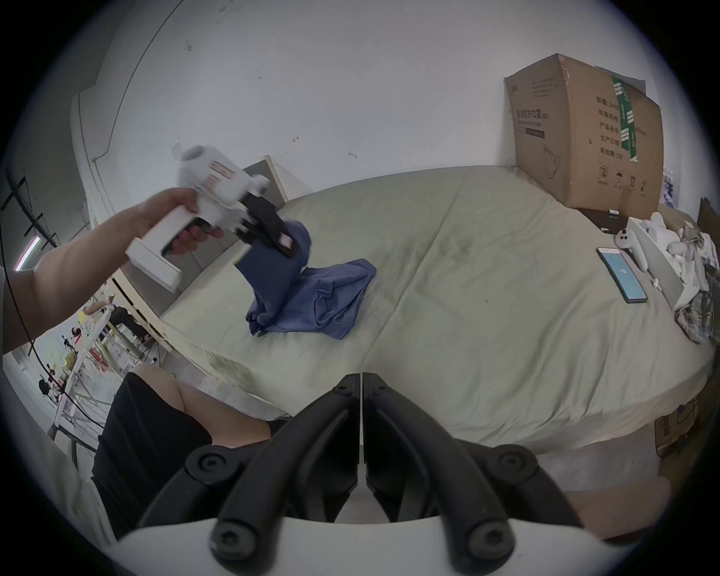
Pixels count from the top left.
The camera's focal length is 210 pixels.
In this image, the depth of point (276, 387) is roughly 12.2 inches.
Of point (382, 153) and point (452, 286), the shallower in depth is point (452, 286).
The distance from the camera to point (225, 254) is 36.6 inches.
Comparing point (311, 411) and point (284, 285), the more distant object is point (284, 285).
